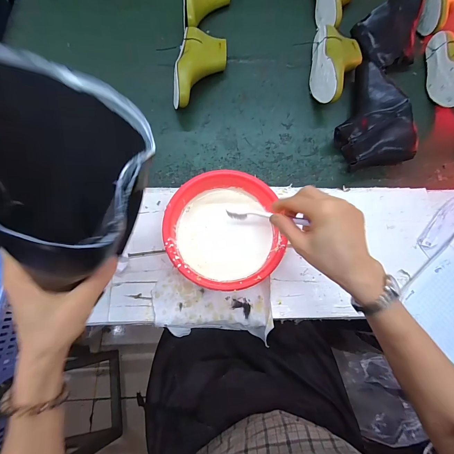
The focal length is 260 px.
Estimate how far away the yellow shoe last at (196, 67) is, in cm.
60.2
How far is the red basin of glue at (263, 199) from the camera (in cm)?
44.6
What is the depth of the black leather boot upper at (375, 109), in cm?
58.1
